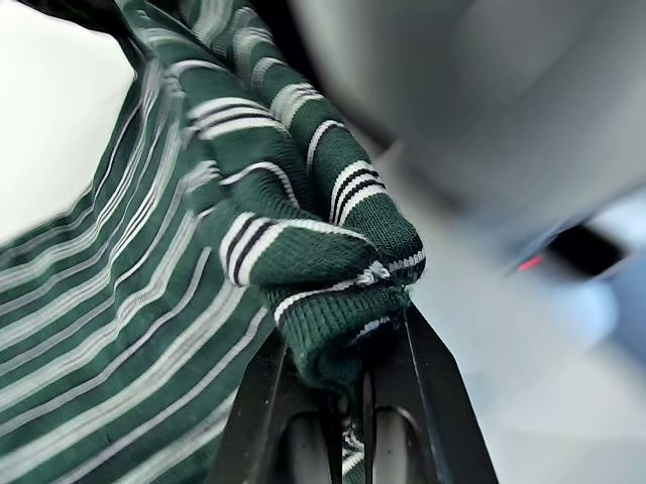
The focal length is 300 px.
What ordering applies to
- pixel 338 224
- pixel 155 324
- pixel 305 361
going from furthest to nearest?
pixel 155 324
pixel 338 224
pixel 305 361

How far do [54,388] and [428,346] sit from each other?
0.238m

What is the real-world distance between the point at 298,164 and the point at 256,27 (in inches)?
2.79

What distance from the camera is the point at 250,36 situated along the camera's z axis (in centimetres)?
11.1

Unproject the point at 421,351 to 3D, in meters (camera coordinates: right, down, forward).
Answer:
(0.018, 0.019, 0.063)

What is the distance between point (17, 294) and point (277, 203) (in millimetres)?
280

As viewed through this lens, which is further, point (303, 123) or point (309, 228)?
point (303, 123)

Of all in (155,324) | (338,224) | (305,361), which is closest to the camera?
(305,361)

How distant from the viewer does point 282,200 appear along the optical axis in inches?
2.81

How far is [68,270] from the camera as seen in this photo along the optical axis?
22.8 cm

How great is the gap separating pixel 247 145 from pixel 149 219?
149mm

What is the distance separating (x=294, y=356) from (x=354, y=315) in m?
0.014

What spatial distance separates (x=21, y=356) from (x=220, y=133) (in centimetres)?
24.1

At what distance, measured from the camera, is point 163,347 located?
0.166m

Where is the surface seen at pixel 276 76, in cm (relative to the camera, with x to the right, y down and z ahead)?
(-1.9, -6.0, 10.1)

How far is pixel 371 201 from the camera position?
0.245 ft

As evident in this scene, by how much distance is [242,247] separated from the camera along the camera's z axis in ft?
0.205

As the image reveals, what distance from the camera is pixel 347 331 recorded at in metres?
0.056

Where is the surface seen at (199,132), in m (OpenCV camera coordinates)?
(-0.039, -0.037, 0.090)

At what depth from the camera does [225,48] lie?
4.52 inches

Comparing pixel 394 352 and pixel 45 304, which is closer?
pixel 394 352

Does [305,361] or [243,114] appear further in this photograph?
[243,114]

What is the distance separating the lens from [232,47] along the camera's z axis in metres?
0.113
